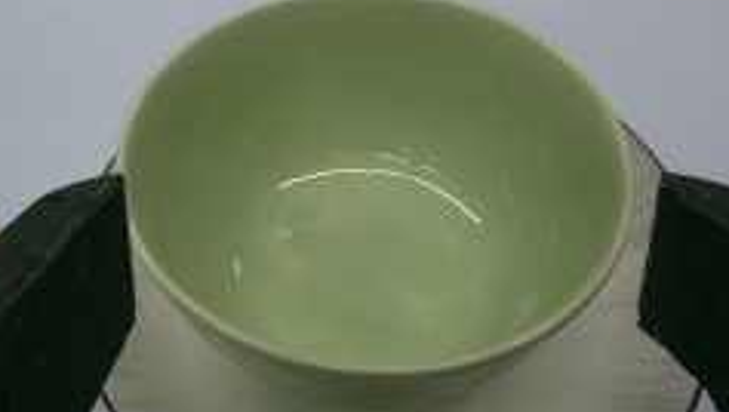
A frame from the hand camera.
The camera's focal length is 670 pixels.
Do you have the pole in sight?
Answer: No
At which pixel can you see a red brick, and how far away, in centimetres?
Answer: Can't see any red brick
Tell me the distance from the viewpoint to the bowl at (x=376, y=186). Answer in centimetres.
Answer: 21.6cm
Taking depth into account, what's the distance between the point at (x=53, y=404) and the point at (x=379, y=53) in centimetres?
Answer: 15.0cm
